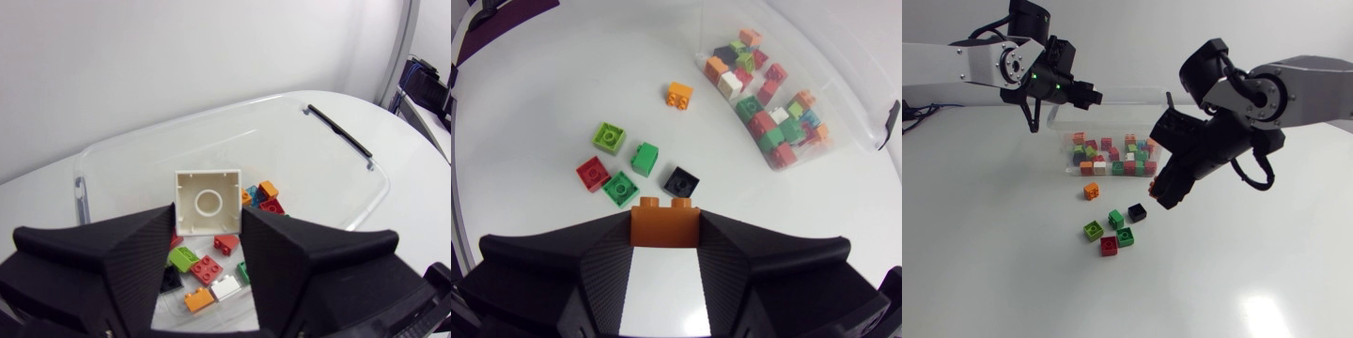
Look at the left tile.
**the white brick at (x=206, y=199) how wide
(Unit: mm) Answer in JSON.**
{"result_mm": 31}

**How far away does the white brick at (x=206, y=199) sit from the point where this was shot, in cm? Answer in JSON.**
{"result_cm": 10.1}

